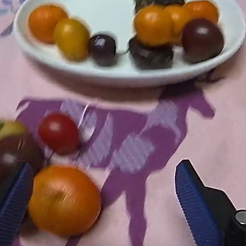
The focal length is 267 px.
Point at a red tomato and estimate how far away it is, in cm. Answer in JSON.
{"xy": [59, 133], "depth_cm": 17.9}
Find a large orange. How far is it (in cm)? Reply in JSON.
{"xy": [66, 205], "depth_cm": 13.3}
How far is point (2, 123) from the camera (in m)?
0.19
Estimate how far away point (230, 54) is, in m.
0.21
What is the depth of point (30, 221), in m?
0.16
